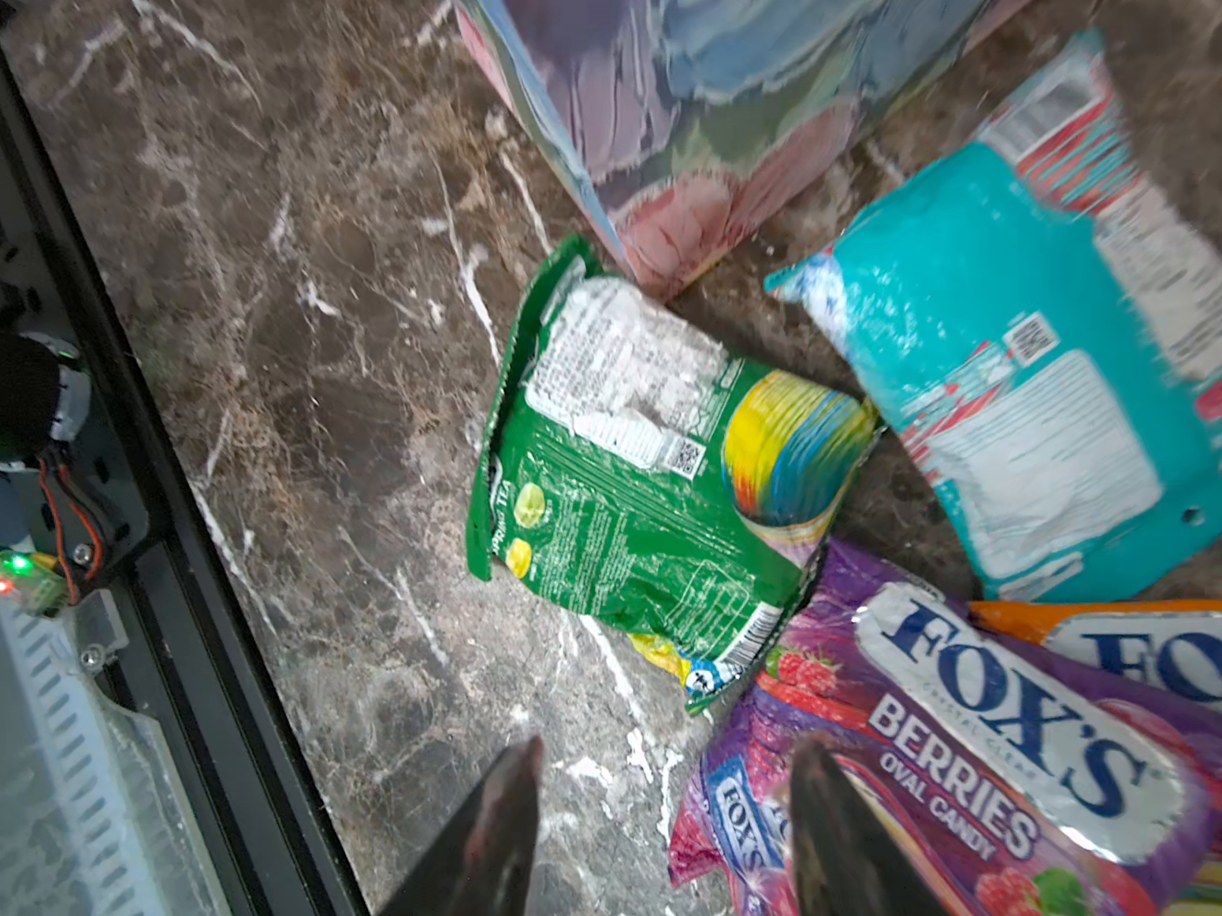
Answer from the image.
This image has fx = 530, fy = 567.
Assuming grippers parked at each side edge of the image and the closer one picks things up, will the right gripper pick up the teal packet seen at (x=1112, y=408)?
yes
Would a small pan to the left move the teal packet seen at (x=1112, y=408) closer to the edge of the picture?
yes
